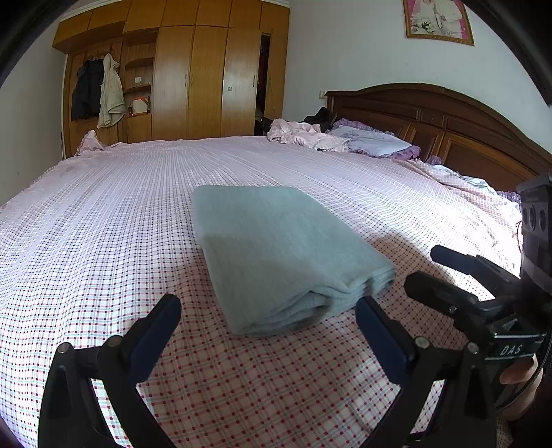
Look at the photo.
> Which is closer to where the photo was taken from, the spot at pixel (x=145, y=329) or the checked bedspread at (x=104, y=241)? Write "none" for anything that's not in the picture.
spot at pixel (x=145, y=329)
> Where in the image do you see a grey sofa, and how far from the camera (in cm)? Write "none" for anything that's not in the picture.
none
